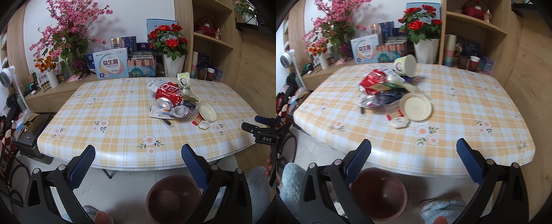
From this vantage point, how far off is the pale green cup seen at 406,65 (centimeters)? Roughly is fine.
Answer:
34 centimeters
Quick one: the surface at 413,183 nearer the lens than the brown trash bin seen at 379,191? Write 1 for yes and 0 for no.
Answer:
0
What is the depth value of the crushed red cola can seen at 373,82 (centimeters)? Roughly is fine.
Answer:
34 centimeters
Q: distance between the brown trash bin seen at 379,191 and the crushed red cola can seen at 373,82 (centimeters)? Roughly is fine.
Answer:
62 centimeters
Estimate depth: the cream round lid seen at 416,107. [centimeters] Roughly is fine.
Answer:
33 centimeters
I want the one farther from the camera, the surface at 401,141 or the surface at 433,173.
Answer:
The surface at 401,141
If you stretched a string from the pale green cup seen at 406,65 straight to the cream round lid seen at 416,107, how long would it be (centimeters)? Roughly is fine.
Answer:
15 centimeters
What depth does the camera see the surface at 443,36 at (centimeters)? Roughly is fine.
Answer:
48 centimeters
